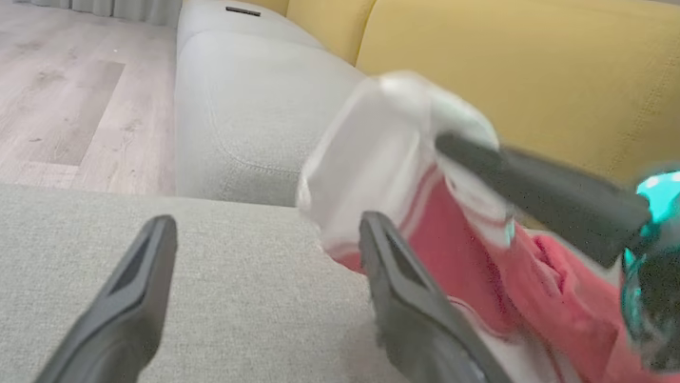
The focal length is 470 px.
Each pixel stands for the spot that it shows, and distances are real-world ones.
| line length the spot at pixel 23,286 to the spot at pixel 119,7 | 3599 mm. |
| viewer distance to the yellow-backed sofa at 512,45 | 1005 mm. |
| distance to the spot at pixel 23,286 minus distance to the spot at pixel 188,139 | -564 mm. |
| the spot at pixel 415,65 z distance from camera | 1344 mm. |
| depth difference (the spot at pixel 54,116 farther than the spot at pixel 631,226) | 1211 mm. |
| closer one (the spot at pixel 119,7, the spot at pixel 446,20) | The spot at pixel 446,20. |
